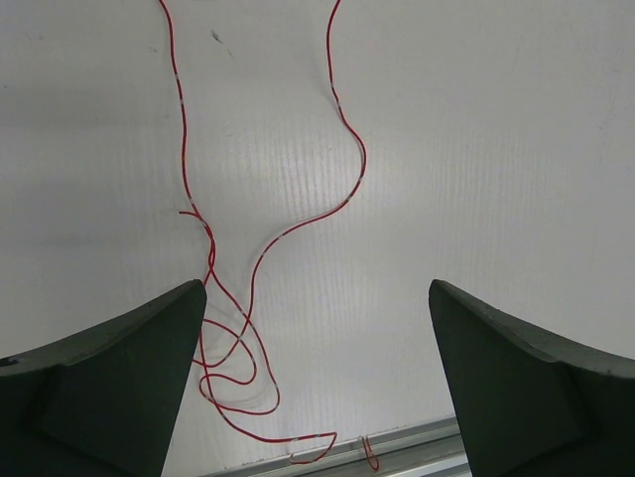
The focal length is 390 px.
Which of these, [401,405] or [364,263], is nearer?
[364,263]

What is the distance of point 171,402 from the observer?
0.385 ft

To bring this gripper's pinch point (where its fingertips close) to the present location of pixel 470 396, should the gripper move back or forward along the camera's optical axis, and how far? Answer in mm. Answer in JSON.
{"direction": "back", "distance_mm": 39}

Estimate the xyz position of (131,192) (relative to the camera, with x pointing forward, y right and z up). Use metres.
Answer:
(0.212, -0.103, 0.029)

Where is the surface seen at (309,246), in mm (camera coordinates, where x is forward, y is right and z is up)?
(249, -7, -1)

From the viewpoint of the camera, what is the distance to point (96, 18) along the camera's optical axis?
0.631ft

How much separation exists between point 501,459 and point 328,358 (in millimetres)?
184

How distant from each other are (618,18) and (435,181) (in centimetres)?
18.9

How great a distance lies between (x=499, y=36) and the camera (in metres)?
0.260

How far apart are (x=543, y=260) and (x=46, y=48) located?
0.354 metres

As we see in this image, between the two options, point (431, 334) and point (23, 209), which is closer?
point (23, 209)

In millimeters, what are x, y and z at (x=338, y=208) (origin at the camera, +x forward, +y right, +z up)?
(250, 12, 23)

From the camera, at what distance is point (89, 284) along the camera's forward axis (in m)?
0.215

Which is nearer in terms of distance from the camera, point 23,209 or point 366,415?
point 23,209

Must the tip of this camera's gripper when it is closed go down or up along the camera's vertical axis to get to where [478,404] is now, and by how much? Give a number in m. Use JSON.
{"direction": "down", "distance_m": 0.026}

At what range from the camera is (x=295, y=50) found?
8.79 inches

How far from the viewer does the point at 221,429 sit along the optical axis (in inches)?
10.07

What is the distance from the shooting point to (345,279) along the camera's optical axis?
0.859ft

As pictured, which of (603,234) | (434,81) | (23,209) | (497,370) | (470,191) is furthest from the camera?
(603,234)

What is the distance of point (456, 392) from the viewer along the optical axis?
0.121 meters

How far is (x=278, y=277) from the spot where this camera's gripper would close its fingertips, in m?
0.101

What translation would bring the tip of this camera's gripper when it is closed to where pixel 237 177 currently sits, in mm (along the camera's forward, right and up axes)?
(78, -46, 56)

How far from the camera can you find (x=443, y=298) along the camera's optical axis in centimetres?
13.6

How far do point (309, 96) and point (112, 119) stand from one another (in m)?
0.109

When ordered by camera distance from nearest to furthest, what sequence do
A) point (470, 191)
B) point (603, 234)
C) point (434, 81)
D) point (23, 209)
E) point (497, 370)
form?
point (497, 370), point (23, 209), point (434, 81), point (470, 191), point (603, 234)

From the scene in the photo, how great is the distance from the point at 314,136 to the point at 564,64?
19.8 cm

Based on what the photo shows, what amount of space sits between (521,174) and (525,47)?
0.088m
